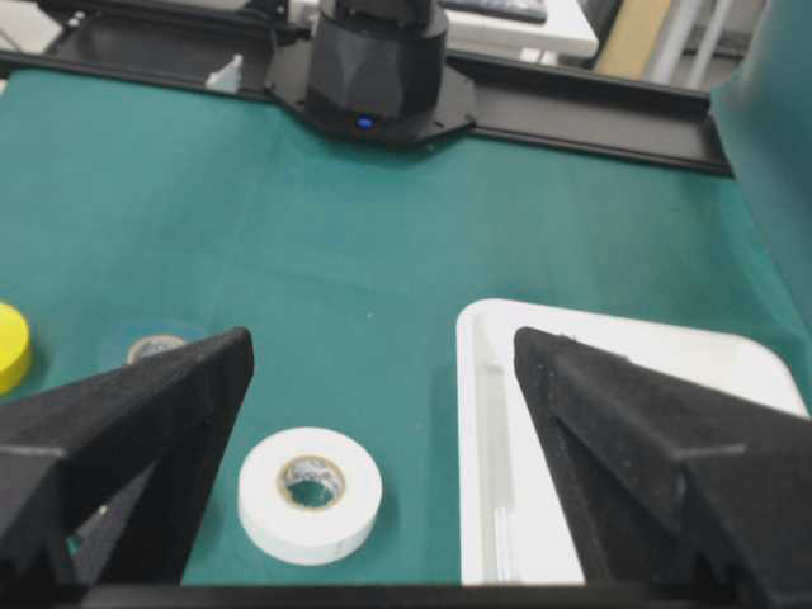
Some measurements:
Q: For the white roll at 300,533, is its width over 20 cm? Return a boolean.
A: false
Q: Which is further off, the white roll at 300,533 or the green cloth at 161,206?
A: the green cloth
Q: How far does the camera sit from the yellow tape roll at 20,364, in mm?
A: 467 mm
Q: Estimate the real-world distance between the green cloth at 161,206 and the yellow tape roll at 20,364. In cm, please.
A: 19.0 cm
